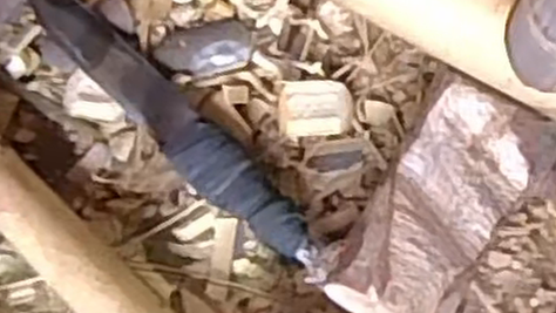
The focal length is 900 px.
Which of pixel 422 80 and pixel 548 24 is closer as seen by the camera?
pixel 548 24

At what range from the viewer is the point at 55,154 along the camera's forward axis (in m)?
0.580

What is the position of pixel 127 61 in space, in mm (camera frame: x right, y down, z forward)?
(-94, -60, 574)

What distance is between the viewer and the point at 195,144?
1.804 feet

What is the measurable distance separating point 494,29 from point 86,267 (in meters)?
0.260

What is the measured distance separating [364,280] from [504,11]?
6.28 inches

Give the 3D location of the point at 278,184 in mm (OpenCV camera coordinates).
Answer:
(1, 17, 552)

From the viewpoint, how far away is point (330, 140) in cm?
55.8

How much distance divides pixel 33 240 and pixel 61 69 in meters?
0.123

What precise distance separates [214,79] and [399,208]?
161 millimetres

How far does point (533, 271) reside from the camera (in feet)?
1.724

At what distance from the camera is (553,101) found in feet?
1.545

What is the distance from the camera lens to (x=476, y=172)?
1.639 ft

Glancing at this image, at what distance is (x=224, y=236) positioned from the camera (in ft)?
1.808

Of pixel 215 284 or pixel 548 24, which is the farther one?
pixel 215 284

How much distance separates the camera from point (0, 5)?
61.6 centimetres

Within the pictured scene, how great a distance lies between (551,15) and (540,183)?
0.453 feet

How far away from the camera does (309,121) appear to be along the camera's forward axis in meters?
0.555

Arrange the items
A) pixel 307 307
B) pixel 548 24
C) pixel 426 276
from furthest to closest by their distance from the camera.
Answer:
1. pixel 307 307
2. pixel 426 276
3. pixel 548 24

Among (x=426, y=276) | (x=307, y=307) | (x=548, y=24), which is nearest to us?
(x=548, y=24)

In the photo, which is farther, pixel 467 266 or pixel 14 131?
pixel 14 131

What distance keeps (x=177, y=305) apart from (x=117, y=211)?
0.231ft

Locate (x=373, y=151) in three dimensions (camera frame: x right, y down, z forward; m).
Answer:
(0.059, -0.003, 0.554)
